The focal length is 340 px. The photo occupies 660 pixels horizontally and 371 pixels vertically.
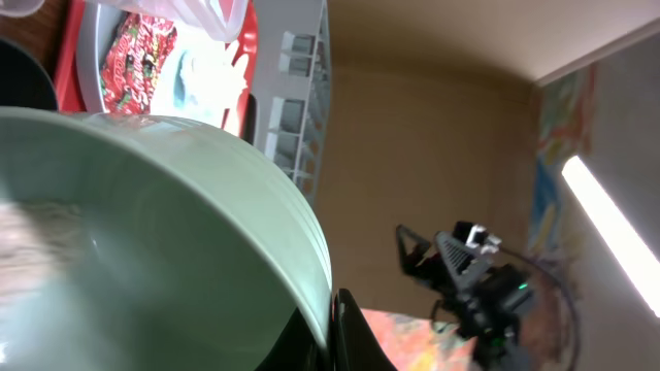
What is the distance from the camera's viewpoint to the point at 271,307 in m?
0.119

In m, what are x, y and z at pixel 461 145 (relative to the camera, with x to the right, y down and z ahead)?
(0.406, -0.127, 1.043)

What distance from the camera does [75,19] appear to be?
0.558 ft

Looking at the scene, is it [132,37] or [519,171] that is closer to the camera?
[132,37]

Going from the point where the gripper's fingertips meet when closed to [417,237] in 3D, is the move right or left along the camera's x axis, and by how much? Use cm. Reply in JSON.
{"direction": "right", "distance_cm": 14.6}

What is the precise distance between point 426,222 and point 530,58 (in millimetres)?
532

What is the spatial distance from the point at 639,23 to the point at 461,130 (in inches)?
18.02

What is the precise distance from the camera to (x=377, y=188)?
1.076 m

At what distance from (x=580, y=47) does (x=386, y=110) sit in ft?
1.647

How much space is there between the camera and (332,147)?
1073 mm

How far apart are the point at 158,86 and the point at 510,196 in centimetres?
104.8

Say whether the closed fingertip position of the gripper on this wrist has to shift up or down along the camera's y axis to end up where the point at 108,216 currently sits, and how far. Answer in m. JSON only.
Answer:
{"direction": "up", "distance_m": 0.023}

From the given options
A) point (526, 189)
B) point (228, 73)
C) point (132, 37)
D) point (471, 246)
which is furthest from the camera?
point (526, 189)

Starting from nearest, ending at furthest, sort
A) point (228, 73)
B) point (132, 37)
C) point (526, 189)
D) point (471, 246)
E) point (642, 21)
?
point (132, 37)
point (228, 73)
point (471, 246)
point (642, 21)
point (526, 189)

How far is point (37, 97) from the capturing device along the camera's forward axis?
13.4 cm

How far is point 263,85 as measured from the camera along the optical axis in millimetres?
473

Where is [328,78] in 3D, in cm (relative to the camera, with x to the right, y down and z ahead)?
(-0.7, -26.9, 83.9)

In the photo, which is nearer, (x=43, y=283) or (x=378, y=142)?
(x=43, y=283)

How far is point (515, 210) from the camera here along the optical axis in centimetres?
103.7

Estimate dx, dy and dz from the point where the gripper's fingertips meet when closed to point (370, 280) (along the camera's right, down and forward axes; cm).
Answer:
(12.9, 27.3, 99.3)

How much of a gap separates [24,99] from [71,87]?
56mm

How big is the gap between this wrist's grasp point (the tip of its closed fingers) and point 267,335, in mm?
40

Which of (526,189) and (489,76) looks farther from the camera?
(526,189)

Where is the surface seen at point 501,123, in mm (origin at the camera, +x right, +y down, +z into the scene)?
(526, -195, 1029)

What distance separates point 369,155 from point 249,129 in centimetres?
64.3

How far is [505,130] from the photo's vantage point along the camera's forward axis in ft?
3.376

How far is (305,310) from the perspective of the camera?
6.5 cm
